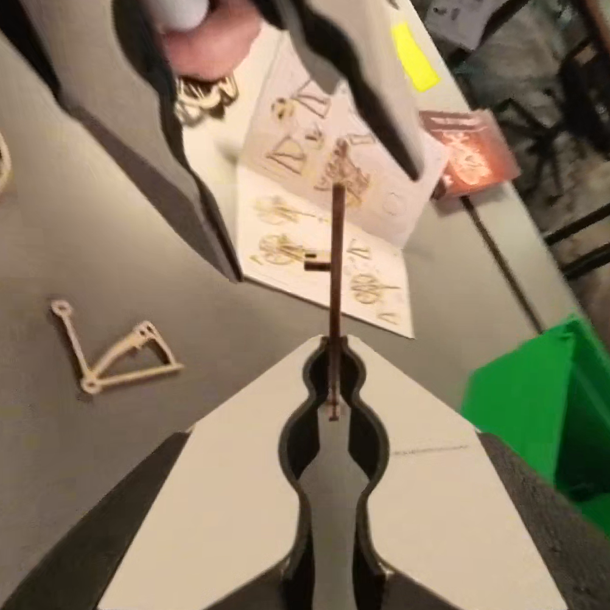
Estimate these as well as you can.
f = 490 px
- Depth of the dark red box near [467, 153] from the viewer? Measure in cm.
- It's about 58.1 cm away.
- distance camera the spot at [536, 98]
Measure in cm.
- Around 382.6 cm.
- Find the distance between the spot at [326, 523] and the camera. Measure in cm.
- I'd say 27.1 cm.
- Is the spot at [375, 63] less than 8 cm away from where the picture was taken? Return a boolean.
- false
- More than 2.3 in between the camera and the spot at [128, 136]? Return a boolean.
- true
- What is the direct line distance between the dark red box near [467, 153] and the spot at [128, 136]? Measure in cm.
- Approximately 51.4 cm.
